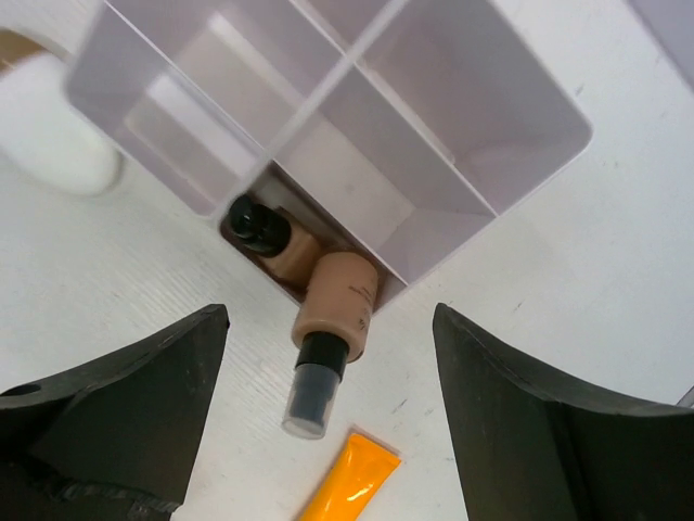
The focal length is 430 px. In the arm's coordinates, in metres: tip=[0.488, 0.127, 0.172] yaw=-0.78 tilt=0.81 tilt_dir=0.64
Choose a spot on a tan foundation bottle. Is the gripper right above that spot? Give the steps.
Tan foundation bottle: at (333, 319)
Spot straight below the gripper: (316, 290)
Offset right in the image ≈ 0.006 m
Offset up in the image ≈ -0.012 m
Image right, in the arm's axes = (cos(yaw), sin(yaw)) = (cos(-0.78), sin(-0.78)) = (0.711, -0.703)
Image up, in the arm's axes = (-sin(yaw), cos(yaw)) = (0.703, 0.711)
Move = offset right × image right + offset up × image up = 0.006 × (0.711, -0.703) + (-0.012) × (0.703, 0.711) = (-0.004, -0.013) m
New position = tip + move = (0.488, 0.127) + (-0.004, -0.013) = (0.484, 0.114) m
Distance to move = √((-0.004)² + (-0.013)²) = 0.014 m
Lined up (within 0.02 m)? 0.014 < 0.02, so yes
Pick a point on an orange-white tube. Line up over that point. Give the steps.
Orange-white tube: at (364, 466)
Spot straight below the gripper: (316, 290)
Offset right in the image ≈ 0.042 m
Offset up in the image ≈ -0.145 m
Image right, in the arm's axes = (cos(yaw), sin(yaw)) = (cos(-0.78), sin(-0.78)) = (0.711, -0.703)
Image up, in the arm's axes = (-sin(yaw), cos(yaw)) = (0.703, 0.711)
Move = offset right × image right + offset up × image up = 0.042 × (0.711, -0.703) + (-0.145) × (0.703, 0.711) = (-0.072, -0.133) m
New position = tip + move = (0.488, 0.127) + (-0.072, -0.133) = (0.416, -0.006) m
Distance to move = √((-0.072)² + (-0.133)²) = 0.151 m
Lined up before the move (within 0.02 m)? 0.151 ≥ 0.02, so no
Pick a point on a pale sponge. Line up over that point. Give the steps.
Pale sponge: at (47, 138)
Spot straight below the gripper: (316, 290)
Offset right in the image ≈ -0.153 m
Offset up in the image ≈ 0.081 m
Image right, in the arm's axes = (cos(yaw), sin(yaw)) = (cos(-0.78), sin(-0.78)) = (0.711, -0.703)
Image up, in the arm's axes = (-sin(yaw), cos(yaw)) = (0.703, 0.711)
Move = offset right × image right + offset up × image up = -0.153 × (0.711, -0.703) + 0.081 × (0.703, 0.711) = (-0.052, 0.165) m
New position = tip + move = (0.488, 0.127) + (-0.052, 0.165) = (0.436, 0.292) m
Distance to move = √((-0.052)² + 0.165²) = 0.173 m
Lined up before the move (within 0.02 m)? 0.173 ≥ 0.02, so no
